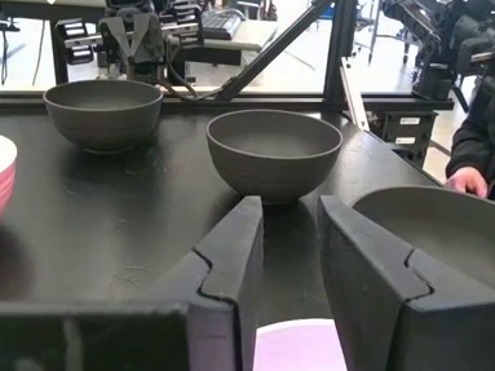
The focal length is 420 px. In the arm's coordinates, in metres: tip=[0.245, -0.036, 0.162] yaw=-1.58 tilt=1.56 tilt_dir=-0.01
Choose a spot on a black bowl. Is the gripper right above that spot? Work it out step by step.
Black bowl: pixel (279, 160)
Where the gripper would land: below the picture
Gap right in the picture ≈ 0.020 m
Gap up in the picture ≈ 0.263 m
Picture right, in the arm's axes = (cos(yaw), sin(yaw)) = (cos(-1.58), sin(-1.58)) = (-0.009, -1.000)
Picture up, in the arm's axes = (-sin(yaw), cos(yaw)) = (1.000, -0.009)
Move = gap right * picture right + gap up * picture up = 0.020 * (-0.009, -1.000) + 0.263 * (1.000, -0.009) = (0.263, -0.022) m
Goal = tip + move = (0.245, -0.036) + (0.263, -0.022) = (0.508, -0.058) m
Length of the move = sqrt(0.263^2 + (-0.022)^2) = 0.264 m
Lined up (within 0.02 m)? 0.264 >= 0.02, so no
